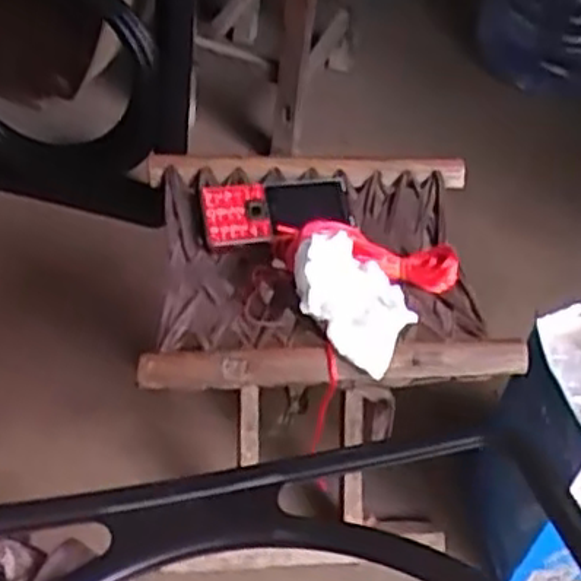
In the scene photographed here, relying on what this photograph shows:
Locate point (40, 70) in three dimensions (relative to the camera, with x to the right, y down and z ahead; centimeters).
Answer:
(-34.5, -30.3, 122.5)

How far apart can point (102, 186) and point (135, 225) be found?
102mm

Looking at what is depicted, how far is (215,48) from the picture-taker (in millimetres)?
1247

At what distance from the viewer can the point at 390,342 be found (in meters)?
0.647

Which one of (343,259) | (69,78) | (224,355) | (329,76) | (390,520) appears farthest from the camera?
(329,76)

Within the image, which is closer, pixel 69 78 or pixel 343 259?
pixel 343 259

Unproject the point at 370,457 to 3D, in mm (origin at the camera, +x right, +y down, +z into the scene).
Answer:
(38, 79, 419)

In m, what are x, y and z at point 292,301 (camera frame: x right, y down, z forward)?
(0.002, 0.009, 0.699)

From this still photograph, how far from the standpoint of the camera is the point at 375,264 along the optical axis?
0.711 m

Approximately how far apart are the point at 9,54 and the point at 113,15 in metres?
0.267

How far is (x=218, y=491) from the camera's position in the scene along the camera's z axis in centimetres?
40.2

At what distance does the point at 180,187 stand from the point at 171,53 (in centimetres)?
36.2

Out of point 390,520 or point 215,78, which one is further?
point 215,78

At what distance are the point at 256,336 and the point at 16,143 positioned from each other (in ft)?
2.379

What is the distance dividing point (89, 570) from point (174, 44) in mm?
799

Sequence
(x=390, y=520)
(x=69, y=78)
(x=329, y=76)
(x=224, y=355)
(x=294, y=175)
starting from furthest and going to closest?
(x=329, y=76) → (x=69, y=78) → (x=390, y=520) → (x=294, y=175) → (x=224, y=355)

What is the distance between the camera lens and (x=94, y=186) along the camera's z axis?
4.029 feet

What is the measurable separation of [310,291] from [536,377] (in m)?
0.205

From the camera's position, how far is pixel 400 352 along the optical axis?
2.141 feet

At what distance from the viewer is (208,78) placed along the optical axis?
52.53 inches

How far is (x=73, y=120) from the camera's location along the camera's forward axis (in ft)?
4.207

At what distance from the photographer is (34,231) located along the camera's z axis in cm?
121.2

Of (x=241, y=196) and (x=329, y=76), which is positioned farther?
(x=329, y=76)
